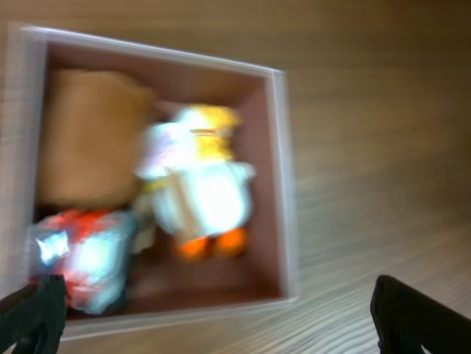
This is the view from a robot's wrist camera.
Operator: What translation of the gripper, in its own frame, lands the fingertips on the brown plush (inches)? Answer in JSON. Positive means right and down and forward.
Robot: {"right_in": -3.2, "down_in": -0.6, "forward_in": 5.4}
